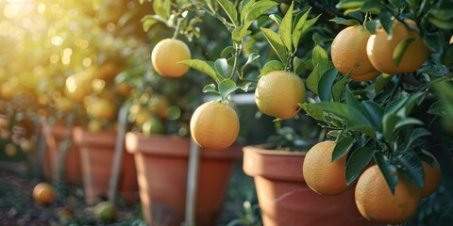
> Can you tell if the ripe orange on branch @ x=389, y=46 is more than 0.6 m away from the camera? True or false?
True.
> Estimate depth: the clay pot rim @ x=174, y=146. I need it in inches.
79.4
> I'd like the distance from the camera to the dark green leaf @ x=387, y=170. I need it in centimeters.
97.3
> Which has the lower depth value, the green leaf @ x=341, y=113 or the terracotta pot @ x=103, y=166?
green leaf
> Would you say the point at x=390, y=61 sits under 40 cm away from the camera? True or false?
False.
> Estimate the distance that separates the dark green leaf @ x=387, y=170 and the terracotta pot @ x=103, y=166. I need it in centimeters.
171.7
